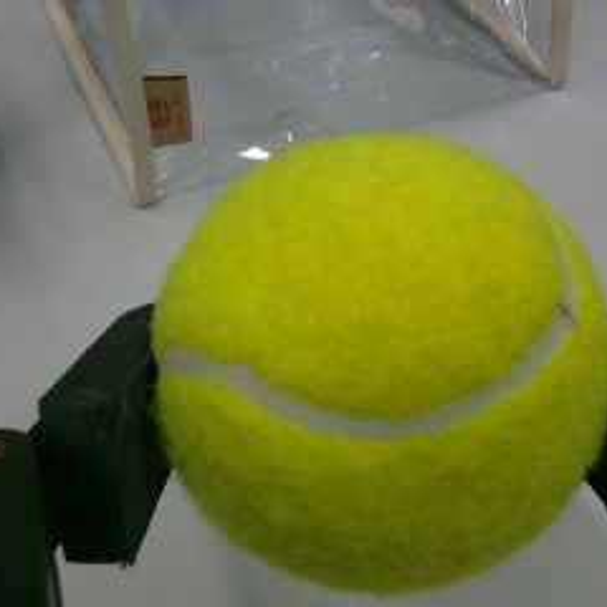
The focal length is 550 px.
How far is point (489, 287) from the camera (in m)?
0.061
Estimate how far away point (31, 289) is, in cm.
22.1
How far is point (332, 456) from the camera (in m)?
0.059
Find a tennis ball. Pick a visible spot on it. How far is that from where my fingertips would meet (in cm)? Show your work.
Where the fingertips would meet: pixel (361, 335), depth ≈ 11.2 cm
Tennis ball: pixel (383, 330), depth ≈ 5.9 cm
Ahead = object depth - fingertip depth = 5.9 - 11.2 = -5.3 cm
Right of the fingertips ≈ -0.2 cm
Down from the fingertips ≈ -0.4 cm
Total distance = sqrt(ahead^2 + right^2 + down^2) = sqrt((-5.3)^2 + (-0.2)^2 + (-0.4)^2) = 5.3 cm
